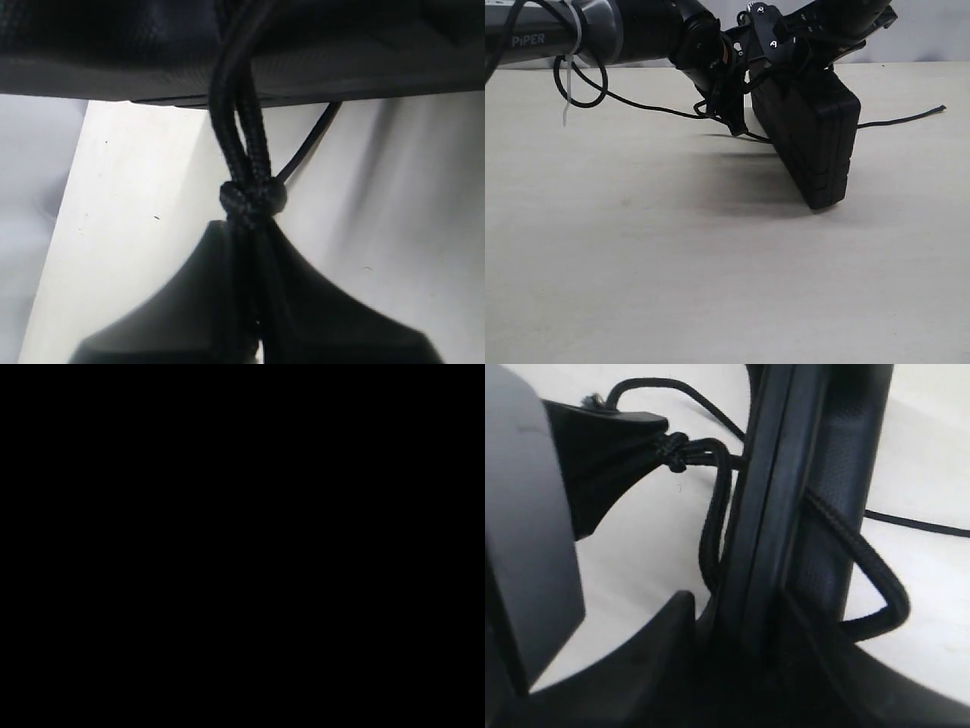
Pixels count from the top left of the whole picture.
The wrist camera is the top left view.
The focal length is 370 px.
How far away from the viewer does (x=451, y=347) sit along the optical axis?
206 mm

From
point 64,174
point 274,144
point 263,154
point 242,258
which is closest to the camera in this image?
point 242,258

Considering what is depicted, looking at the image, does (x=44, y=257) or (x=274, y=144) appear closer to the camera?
(x=274, y=144)

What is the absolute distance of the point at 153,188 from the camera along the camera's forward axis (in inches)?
12.93

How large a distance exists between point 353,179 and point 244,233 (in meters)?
0.155

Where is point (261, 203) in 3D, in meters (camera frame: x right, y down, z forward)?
(0.006, 0.012, 0.116)

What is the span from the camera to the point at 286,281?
78 mm

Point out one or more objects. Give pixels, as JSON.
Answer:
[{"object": "black cord", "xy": [254, 199]}]

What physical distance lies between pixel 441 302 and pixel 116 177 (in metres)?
0.277

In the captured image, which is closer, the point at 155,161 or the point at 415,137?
the point at 415,137

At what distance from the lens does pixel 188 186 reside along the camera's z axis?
1.013 feet

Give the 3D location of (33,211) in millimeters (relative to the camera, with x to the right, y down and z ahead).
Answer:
(-207, 47, 376)

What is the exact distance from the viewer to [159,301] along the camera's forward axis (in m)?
0.071

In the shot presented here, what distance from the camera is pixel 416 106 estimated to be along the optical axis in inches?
8.90

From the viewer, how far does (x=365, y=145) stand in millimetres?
239

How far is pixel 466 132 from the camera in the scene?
8.33 inches

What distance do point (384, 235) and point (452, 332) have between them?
61 mm

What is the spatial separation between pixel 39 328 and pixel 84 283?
86mm
